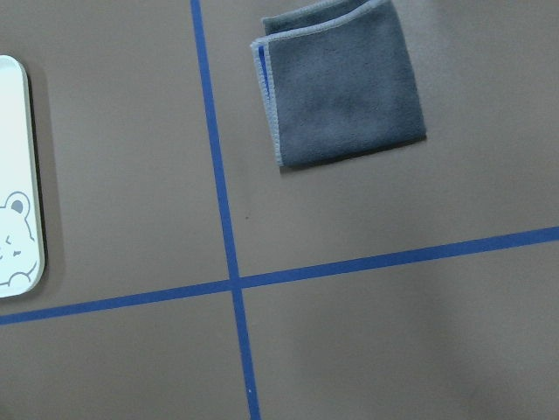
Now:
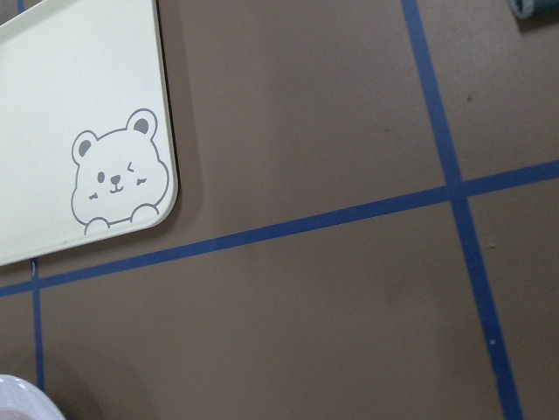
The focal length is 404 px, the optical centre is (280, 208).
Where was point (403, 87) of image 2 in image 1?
[206, 202]
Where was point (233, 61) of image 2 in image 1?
[90, 163]
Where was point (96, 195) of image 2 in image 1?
out of view
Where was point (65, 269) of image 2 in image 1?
out of view
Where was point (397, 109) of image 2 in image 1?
[202, 219]
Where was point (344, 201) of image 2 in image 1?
[164, 284]
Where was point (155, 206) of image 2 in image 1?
[28, 275]
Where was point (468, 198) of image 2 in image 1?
[242, 289]
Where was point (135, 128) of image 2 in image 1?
[12, 207]
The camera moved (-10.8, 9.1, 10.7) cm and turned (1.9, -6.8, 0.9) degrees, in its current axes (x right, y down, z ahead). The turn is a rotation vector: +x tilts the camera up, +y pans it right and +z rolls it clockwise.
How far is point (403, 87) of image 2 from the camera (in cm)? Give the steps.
Match in image 1: (206, 202)
Lens distortion: small
Without the rotation = (206, 202) rotated by (-1.9, 6.8, -0.9) degrees = (255, 216)
Shift in x = 255 − 403 = -148 px
Pixels from centre = 255 − 280 = -25 px
Depth = (focal length × move right − pixels from centre × move ahead) / shift = (404 × (-10.8) − (-25) × 10.7) / (-148) = (-4363.2 − (-267.5)) / (-148) = -4095.7 / (-148) = 27.7 cm
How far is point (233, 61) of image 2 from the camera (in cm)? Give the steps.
Match in image 1: (90, 163)
Lens distortion: small
Without the rotation = (90, 163) rotated by (-1.9, 6.8, -0.9) degrees = (146, 181)
Shift in y = 181 − 61 = 120 px
Pixels from centre = 181 − 208 = -27 px
Depth = (focal length × move down − pixels from centre × move ahead) / shift = (404 × 9.1 − (-27) × 10.7) / 120 = (3676.4 − (-288.9)) / 120 = 3965.3 / 120 = 33.0 cm
